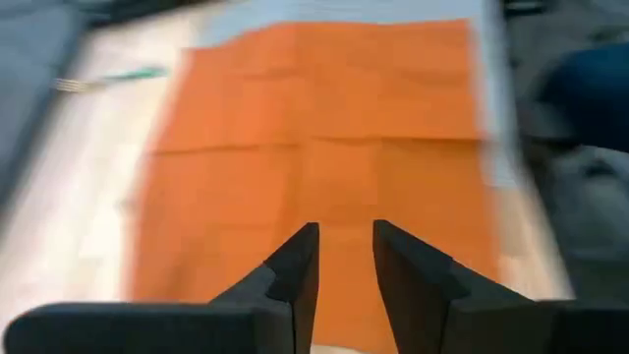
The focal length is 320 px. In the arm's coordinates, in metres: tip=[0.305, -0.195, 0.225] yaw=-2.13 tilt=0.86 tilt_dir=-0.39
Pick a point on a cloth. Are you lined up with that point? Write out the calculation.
Cloth: at (343, 231)
Spot straight below the gripper: (375, 311)
Offset right in the picture ≈ -0.028 m
Offset up in the picture ≈ 0.084 m
Picture right, in the arm's axes = (cos(yaw), sin(yaw)) = (cos(-2.13), sin(-2.13)) = (-0.531, -0.848)
Picture up, in the arm's axes = (-sin(yaw), cos(yaw)) = (0.848, -0.531)
Move = offset right * picture right + offset up * picture up = -0.028 * (-0.531, -0.848) + 0.084 * (0.848, -0.531) = (0.086, -0.021) m
Goal = tip + move = (0.305, -0.195) + (0.086, -0.021) = (0.391, -0.216) m
Length of the move = sqrt(0.086^2 + (-0.021)^2) = 0.089 m
Lined up (within 0.02 m)? 0.089 >= 0.02, so no
